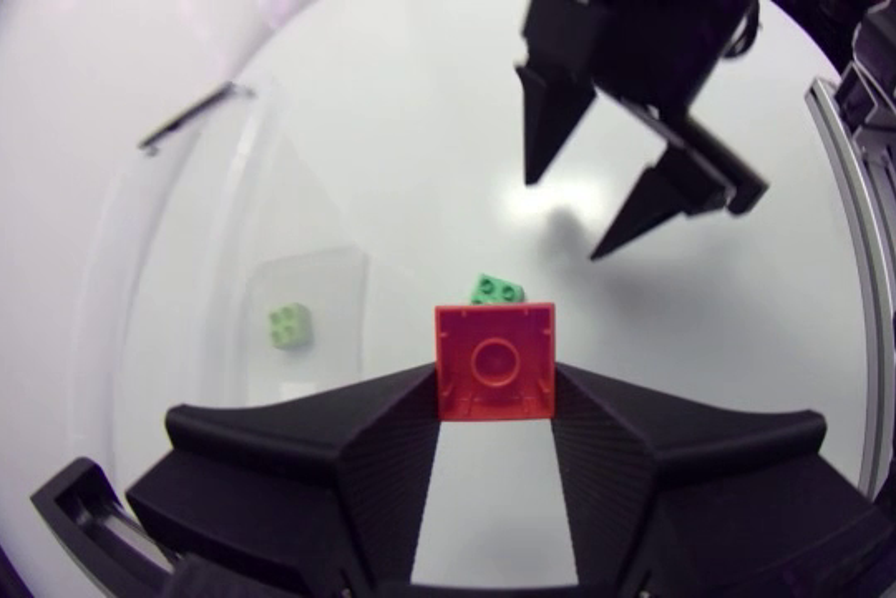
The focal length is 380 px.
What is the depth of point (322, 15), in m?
0.514
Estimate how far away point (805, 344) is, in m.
0.222
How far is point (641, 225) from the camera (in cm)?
17.3
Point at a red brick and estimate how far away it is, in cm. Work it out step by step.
Pixel: (496, 359)
Edges: (435, 364), (553, 361)
Apparent size = √((553 - 435)² + (364 - 361)²) = 118 px
Real size ≈ 3.3 cm
Distance = focal length × real size / apparent size = 380 × 3.3 / 118 = 10.6 cm
